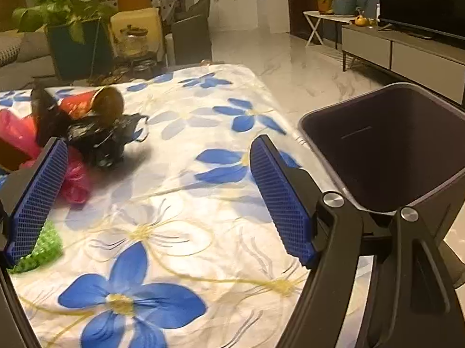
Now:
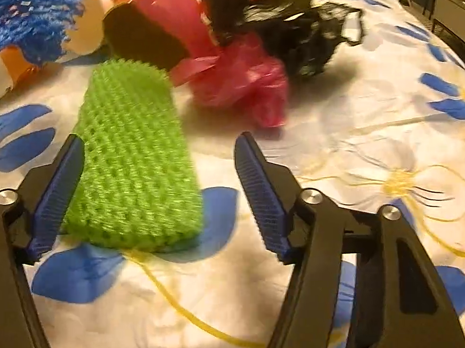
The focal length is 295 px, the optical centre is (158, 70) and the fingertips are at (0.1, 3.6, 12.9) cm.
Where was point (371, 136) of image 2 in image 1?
[136, 204]
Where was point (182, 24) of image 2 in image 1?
[30, 144]
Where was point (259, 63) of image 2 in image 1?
[68, 165]
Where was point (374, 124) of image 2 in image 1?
[140, 196]
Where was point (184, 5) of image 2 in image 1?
[28, 132]
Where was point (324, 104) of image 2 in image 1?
[118, 184]
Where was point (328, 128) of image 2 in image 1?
[113, 200]
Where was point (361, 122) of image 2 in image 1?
[134, 195]
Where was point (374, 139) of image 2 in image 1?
[136, 206]
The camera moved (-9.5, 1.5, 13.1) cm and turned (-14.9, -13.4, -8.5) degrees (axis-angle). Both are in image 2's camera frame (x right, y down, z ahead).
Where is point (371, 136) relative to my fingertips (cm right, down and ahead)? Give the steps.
Match in image 1: (136, 204)
Lens distortion: too large to triangulate
Depth ≈ 13.4 cm
Right of the camera ≈ 12.3 cm
Down from the camera ≈ 3.8 cm
Offset = (right, down, depth) − fingertips = (12.3, 3.8, 13.4) − (0.1, 3.6, 12.9) = (12.2, 0.2, 0.5) cm
Between the fingers? no
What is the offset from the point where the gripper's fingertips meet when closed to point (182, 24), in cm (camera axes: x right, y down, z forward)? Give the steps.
Match in image 1: (30, 144)
Lens distortion: too large to triangulate
Depth ≈ 17.5 cm
Right of the camera = (x − centre x) × depth / focal length = (182 − 158) × 17.5 / 295 = 1.4 cm
Down from the camera = (y − centre y) × depth / focal length = (24 − 70) × 17.5 / 295 = -2.7 cm
Offset = (right, down, depth) − fingertips = (1.4, -2.7, 17.5) − (0.1, 3.6, 12.9) = (1.3, -6.3, 4.6) cm
Between the fingers? no
